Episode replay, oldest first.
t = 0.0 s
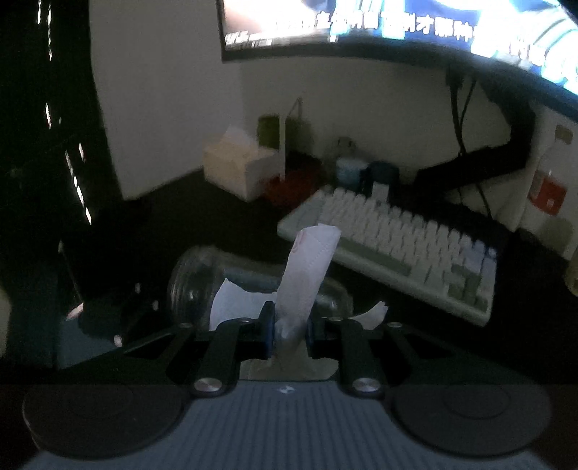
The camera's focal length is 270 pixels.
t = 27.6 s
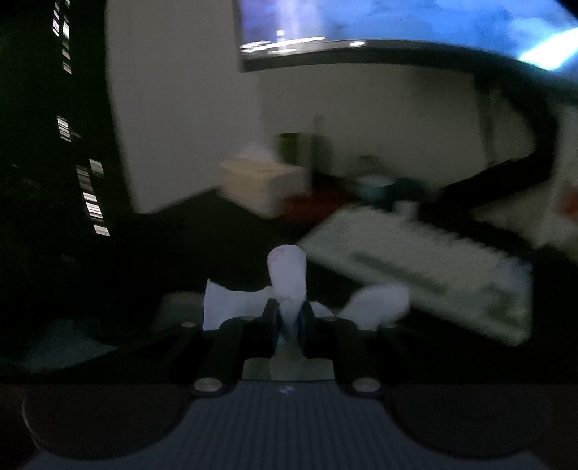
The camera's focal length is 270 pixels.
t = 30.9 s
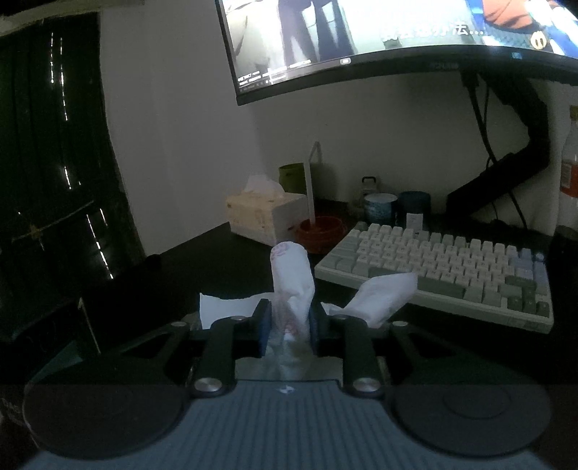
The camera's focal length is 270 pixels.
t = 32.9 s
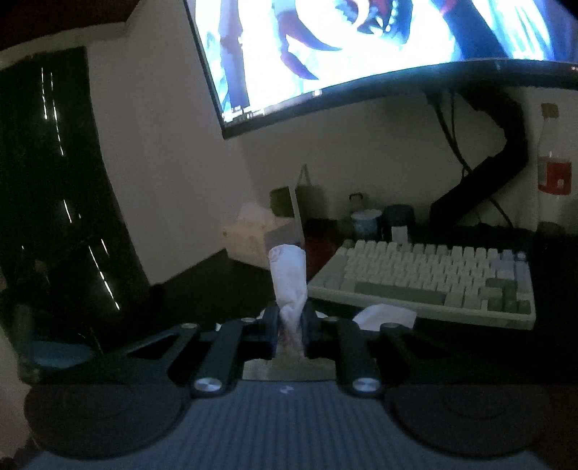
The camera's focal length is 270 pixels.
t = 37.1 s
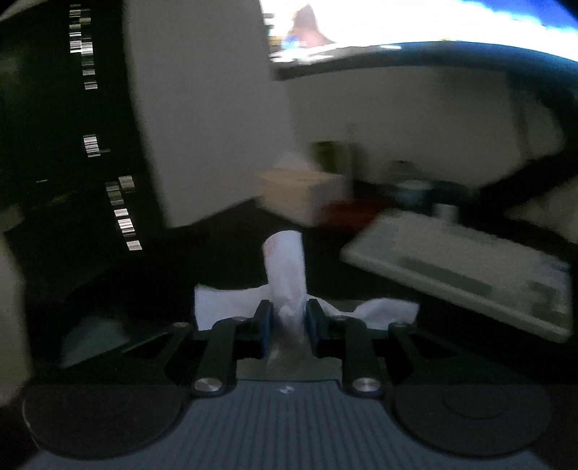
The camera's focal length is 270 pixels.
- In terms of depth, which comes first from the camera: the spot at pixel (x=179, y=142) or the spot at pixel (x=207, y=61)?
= spot at pixel (x=207, y=61)
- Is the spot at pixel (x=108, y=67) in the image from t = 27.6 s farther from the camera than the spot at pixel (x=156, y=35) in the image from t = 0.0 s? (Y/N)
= Y
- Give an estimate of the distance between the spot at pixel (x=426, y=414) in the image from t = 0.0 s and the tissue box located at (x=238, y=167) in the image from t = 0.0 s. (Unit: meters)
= 0.467
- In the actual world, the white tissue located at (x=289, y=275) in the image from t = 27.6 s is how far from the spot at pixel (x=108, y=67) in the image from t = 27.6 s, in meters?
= 1.303
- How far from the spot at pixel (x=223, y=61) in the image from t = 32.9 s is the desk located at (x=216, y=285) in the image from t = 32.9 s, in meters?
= 0.401
